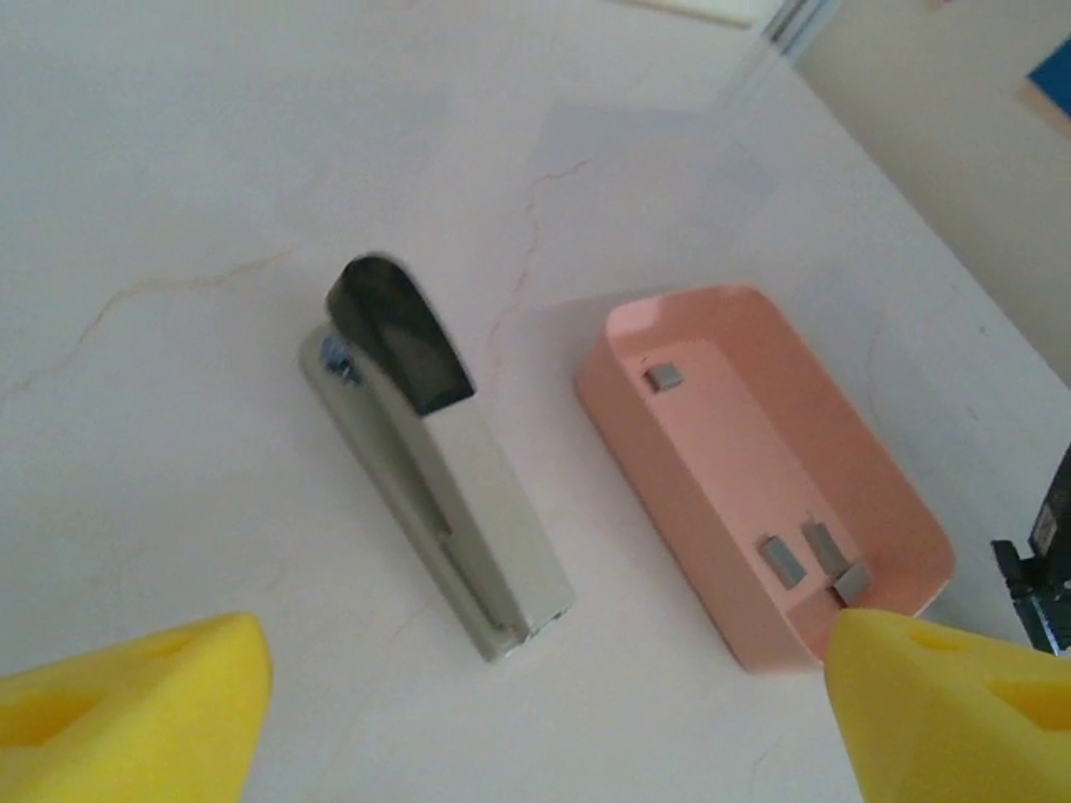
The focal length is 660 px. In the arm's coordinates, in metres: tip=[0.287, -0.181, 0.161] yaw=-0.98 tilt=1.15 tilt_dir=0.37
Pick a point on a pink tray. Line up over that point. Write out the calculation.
Pink tray: at (670, 502)
Going straight down, the gripper lands at: (343, 780)
Error right in the picture ≈ 0.118 m
Error up in the picture ≈ 0.109 m
Picture right, in the arm's axes = (cos(yaw), sin(yaw)) = (cos(-0.98), sin(-0.98)) = (0.557, -0.830)
Picture up, in the arm's axes = (-sin(yaw), cos(yaw)) = (0.830, 0.557)
Move = error right × picture right + error up × picture up = 0.118 × (0.557, -0.830) + 0.109 × (0.830, 0.557) = (0.156, -0.037) m
New position = tip + move = (0.287, -0.181) + (0.156, -0.037) = (0.443, -0.218) m
Distance to move = √(0.156² + (-0.037)²) = 0.160 m
Lined up before moving (within 0.02 m)? 0.160 ≥ 0.02, so no
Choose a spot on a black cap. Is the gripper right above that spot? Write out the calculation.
Black cap: at (405, 338)
Going straight down, the gripper lands at: (343, 780)
Error right in the picture ≈ -0.012 m (measured in the arm's xy plane; from this camera angle, the point appears right of the landing spot)
Error up in the picture ≈ 0.126 m
Picture right, in the arm's axes = (cos(yaw), sin(yaw)) = (cos(-0.98), sin(-0.98)) = (0.557, -0.830)
Picture up, in the arm's axes = (-sin(yaw), cos(yaw)) = (0.830, 0.557)
Move = error right × picture right + error up × picture up = -0.012 × (0.557, -0.830) + 0.126 × (0.830, 0.557) = (0.098, 0.080) m
New position = tip + move = (0.287, -0.181) + (0.098, 0.080) = (0.385, -0.101) m
Distance to move = √(0.098² + 0.080²) = 0.127 m
Lined up (within 0.02 m)? 0.127 ≥ 0.02, so no
